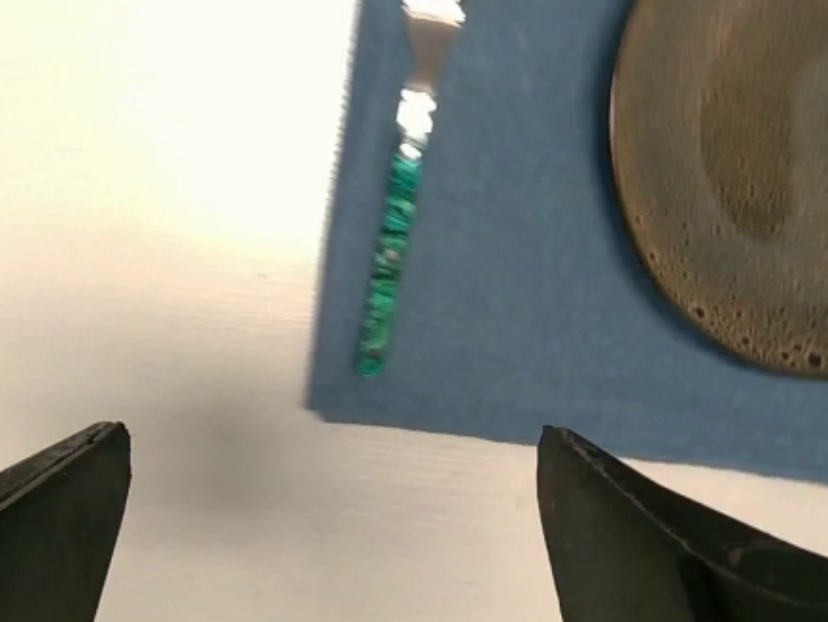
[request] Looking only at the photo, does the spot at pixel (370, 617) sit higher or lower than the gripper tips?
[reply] lower
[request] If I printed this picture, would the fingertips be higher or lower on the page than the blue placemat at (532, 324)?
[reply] lower
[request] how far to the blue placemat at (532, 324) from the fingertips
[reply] 229 millimeters
